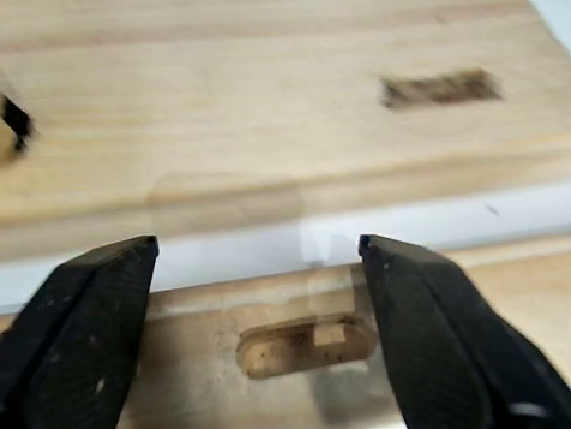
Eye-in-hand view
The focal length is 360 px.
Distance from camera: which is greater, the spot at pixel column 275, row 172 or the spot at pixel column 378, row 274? That would be the spot at pixel column 275, row 172.
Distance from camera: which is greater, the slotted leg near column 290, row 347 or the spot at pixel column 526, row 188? That would be the spot at pixel column 526, row 188.
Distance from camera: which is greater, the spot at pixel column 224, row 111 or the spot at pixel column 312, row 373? That would be the spot at pixel column 224, row 111.
